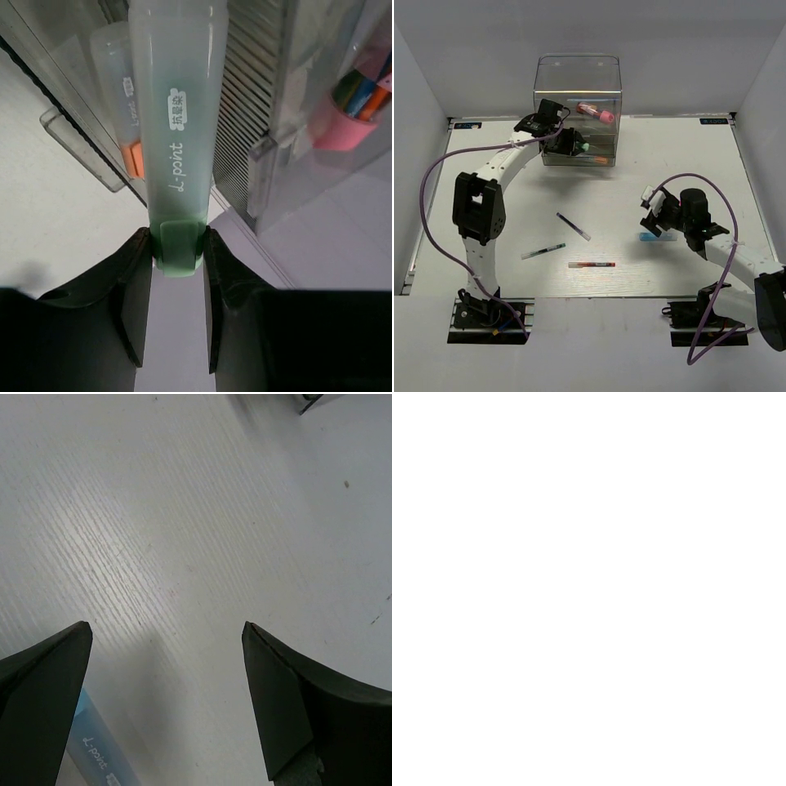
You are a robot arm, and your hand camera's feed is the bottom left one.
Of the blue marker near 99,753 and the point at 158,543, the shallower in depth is the blue marker near 99,753.
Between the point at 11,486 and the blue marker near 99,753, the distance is 17.0 centimeters.
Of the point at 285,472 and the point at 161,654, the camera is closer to the point at 161,654.
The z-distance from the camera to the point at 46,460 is 19.8 centimeters.
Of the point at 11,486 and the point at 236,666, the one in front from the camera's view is the point at 11,486.
